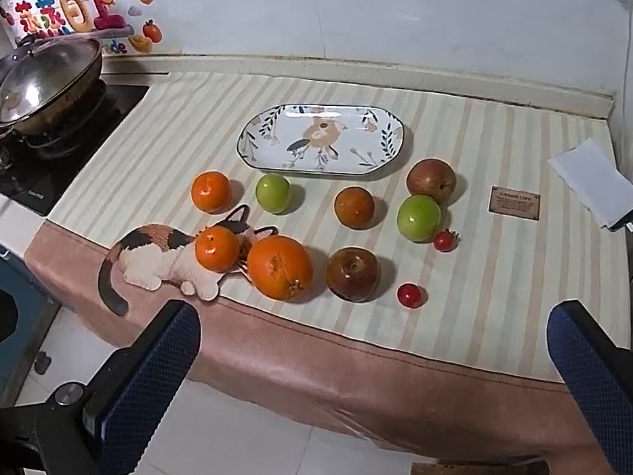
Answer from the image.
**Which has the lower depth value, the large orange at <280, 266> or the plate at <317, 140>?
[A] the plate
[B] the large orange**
B

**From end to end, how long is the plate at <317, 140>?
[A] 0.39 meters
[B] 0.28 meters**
B

